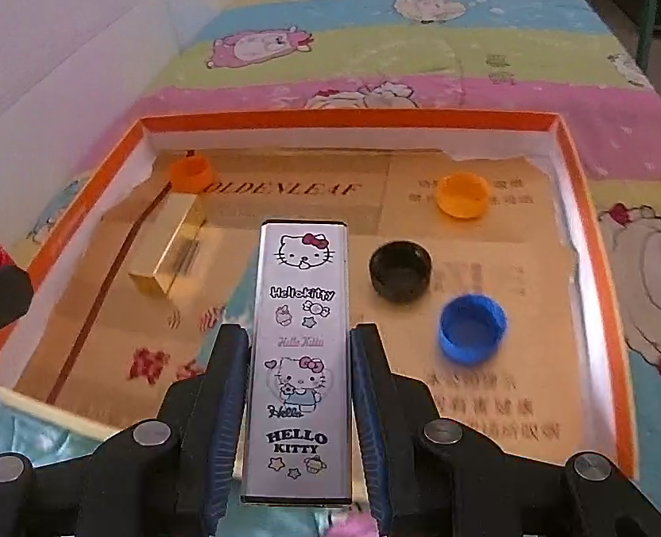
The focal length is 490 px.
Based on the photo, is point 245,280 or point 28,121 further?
point 28,121

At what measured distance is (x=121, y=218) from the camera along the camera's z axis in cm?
30.2

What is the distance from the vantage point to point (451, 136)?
0.991ft

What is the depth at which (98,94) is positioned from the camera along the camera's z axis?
40.1cm

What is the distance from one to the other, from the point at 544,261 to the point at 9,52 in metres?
0.393

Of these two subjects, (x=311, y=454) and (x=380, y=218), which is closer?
(x=311, y=454)

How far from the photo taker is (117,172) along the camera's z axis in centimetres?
31.8

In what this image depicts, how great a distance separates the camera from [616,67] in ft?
1.242

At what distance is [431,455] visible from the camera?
75 millimetres

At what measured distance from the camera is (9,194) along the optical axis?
31.2 centimetres

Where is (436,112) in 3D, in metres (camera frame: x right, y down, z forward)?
(0.068, -0.098, 0.295)

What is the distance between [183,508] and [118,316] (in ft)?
0.686

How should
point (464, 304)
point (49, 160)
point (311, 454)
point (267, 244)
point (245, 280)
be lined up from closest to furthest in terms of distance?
point (311, 454)
point (267, 244)
point (464, 304)
point (245, 280)
point (49, 160)

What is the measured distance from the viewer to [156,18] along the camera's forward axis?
474 mm

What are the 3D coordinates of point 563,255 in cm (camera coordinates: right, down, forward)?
(12.4, -0.4, 24.0)

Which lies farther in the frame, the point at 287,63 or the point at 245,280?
the point at 287,63

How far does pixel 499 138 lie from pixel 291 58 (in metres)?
0.250

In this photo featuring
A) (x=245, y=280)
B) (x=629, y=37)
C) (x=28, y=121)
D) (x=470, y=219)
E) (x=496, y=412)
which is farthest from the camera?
(x=629, y=37)

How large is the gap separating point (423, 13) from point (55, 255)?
0.460 metres

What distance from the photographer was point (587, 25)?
448 millimetres

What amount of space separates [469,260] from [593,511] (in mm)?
196

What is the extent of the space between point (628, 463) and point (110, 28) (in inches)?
20.20

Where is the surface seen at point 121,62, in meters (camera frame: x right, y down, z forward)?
(-0.209, -0.203, 0.427)
